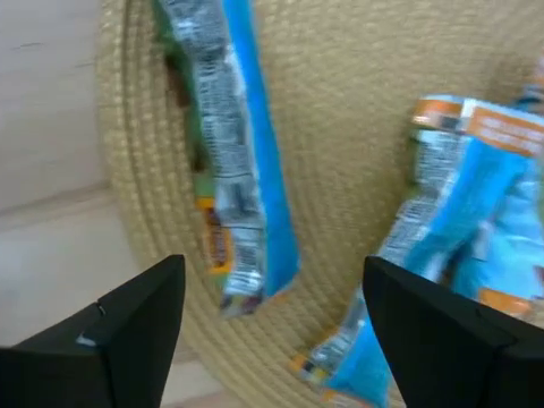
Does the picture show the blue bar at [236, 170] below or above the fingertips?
Above
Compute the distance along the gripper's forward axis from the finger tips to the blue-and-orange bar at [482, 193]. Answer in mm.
26 mm
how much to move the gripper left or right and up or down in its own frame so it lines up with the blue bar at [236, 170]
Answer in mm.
Left: 12 mm, up: 27 mm
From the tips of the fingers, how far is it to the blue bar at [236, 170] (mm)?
33 mm
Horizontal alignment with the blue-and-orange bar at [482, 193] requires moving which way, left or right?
Right
